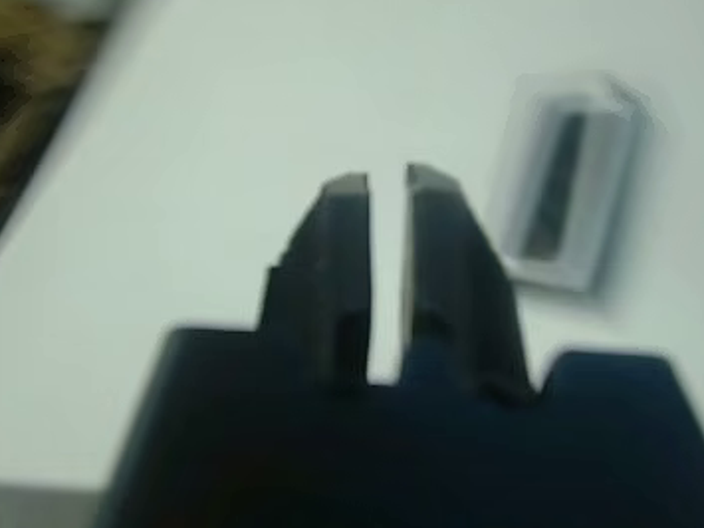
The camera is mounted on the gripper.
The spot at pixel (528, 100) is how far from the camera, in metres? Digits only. 0.299
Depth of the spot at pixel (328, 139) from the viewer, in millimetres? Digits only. 377
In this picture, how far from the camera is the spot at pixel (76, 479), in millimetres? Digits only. 410
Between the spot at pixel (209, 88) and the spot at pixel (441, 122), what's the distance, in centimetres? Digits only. 23.1
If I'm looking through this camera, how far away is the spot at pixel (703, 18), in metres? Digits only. 0.256
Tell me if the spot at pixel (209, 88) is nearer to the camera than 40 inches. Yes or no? yes
